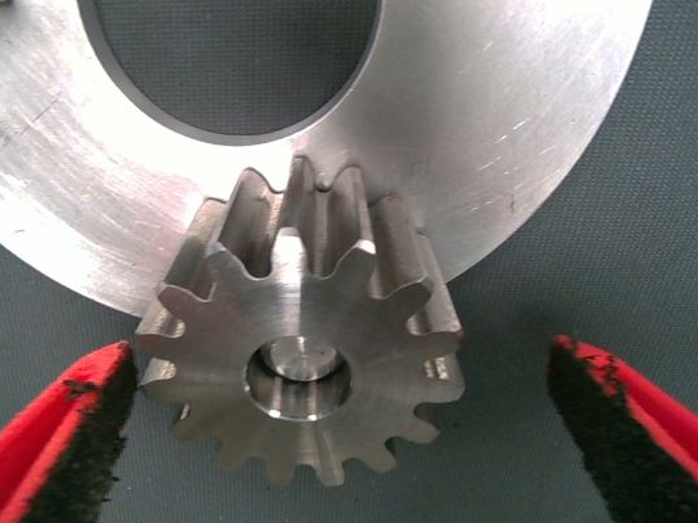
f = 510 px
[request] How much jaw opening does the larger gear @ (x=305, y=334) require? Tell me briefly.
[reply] 5.0 centimeters
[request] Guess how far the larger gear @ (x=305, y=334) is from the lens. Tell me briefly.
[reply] About 7.6 centimeters.
